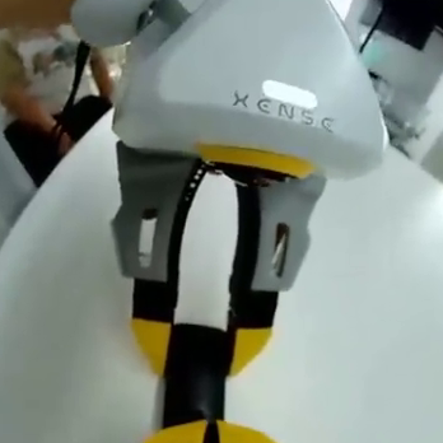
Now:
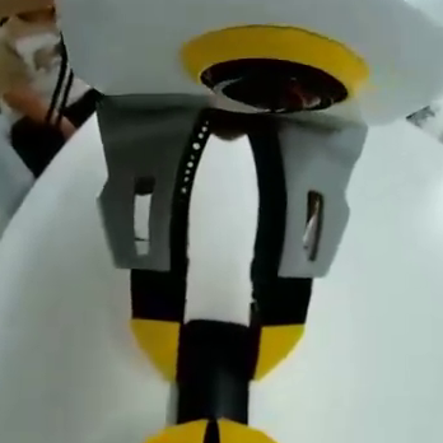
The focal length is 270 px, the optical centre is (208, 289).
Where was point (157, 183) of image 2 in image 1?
[160, 212]
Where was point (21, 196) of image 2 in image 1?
[22, 204]
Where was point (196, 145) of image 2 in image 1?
[192, 184]
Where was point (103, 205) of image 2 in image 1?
[115, 228]
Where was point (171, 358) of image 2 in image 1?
[162, 354]
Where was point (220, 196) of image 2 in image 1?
[205, 215]
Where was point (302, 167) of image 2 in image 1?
[273, 203]
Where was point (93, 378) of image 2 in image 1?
[90, 371]
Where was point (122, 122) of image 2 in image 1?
[135, 163]
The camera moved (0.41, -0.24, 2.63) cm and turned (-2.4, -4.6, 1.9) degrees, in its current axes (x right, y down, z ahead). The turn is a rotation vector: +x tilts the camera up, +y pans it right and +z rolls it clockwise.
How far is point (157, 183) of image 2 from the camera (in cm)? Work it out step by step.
In image 1: (160, 212)
Lens distortion: too large to triangulate
Depth by eye ~ 8.5 cm
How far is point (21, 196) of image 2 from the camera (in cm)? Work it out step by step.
In image 1: (22, 204)
Lens distortion: too large to triangulate
Depth by eye ~ 20.6 cm
